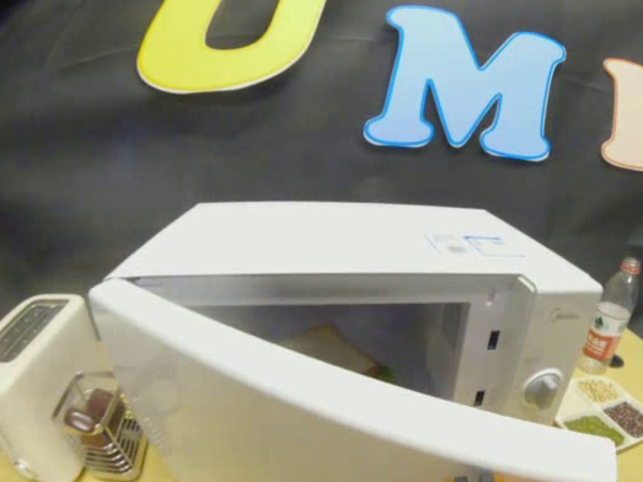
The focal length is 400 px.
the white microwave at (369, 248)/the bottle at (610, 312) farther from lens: bottle
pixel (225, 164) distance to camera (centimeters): 59.0
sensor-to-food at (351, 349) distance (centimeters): 48.2
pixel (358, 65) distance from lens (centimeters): 58.3
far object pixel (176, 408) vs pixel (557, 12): pixel (557, 12)
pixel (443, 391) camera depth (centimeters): 39.9
